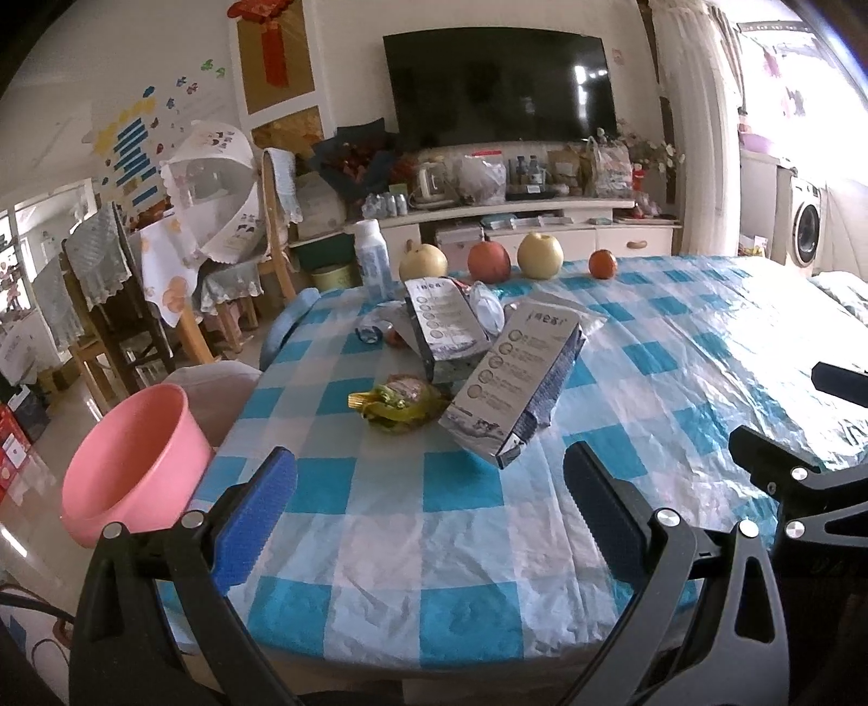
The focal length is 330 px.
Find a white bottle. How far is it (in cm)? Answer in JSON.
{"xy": [372, 260], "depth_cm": 50.4}
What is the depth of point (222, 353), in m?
1.503
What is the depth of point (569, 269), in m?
0.557
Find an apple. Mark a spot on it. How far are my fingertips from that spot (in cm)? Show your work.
Where the fingertips would meet: pixel (428, 441), depth ≈ 13.1 cm
Apple: pixel (489, 260), depth ≈ 51.8 cm
Forward = object depth - fingertip depth = 51.8 - 13.1 = 38.7 cm
Right of the fingertips ≈ 9.7 cm
Down from the fingertips ≈ -18.5 cm
Distance = √(forward² + right² + down²) = √(38.7² + 9.7² + (-18.5)²) = 44.0 cm
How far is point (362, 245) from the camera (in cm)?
49.3
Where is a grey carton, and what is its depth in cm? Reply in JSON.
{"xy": [516, 383], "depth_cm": 23.4}
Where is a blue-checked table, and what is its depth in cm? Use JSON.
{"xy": [434, 521], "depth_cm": 20.1}
